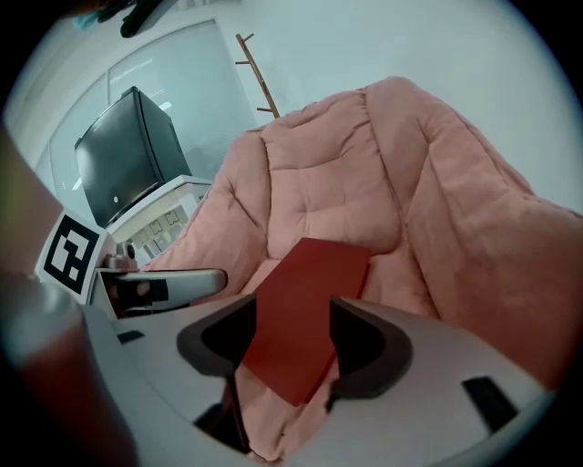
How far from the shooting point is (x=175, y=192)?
33.7cm

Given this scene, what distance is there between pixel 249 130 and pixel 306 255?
21.46 inches

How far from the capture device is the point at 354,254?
9.62 inches

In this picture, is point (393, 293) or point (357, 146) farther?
point (357, 146)

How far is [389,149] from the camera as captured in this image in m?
0.25

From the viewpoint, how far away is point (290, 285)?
231 millimetres

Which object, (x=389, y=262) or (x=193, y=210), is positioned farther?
(x=193, y=210)

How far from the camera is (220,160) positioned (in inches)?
33.14

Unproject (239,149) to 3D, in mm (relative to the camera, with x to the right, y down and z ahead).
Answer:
(-183, -280, 417)

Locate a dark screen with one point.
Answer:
(127, 154)

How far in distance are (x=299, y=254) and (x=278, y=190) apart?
0.739ft

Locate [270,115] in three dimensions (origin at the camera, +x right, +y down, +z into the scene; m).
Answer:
(-0.149, -0.776, 0.763)

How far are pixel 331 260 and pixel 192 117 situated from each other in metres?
1.21

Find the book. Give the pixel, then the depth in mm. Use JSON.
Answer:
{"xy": [305, 314], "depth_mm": 178}

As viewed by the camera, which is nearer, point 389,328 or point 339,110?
point 389,328

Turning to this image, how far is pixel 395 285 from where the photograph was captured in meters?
0.18

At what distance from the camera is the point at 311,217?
0.38 m

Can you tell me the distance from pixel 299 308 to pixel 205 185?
61.9 cm

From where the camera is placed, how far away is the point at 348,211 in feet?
1.05
